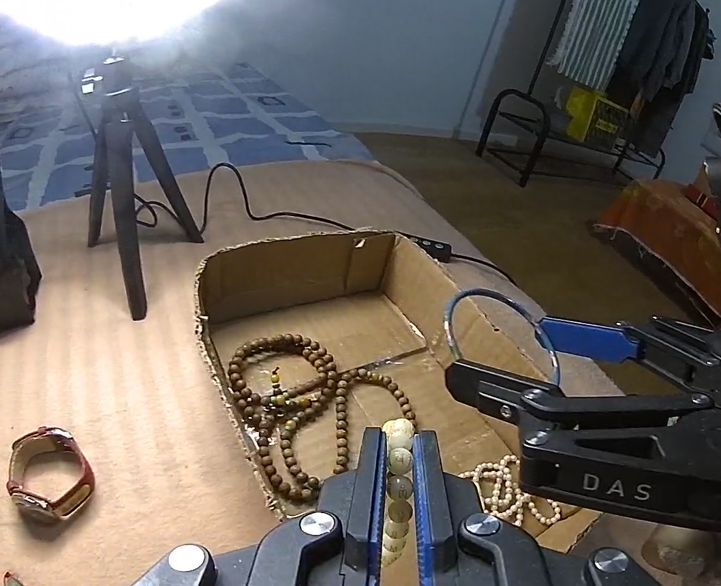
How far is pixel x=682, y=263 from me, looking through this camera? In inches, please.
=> 46.7
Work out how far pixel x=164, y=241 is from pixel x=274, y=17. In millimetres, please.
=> 1376
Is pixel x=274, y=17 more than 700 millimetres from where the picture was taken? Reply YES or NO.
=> YES.
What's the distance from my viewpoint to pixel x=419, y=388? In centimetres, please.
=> 29.4
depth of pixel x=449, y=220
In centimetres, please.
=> 129.1
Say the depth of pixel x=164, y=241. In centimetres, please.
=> 38.9
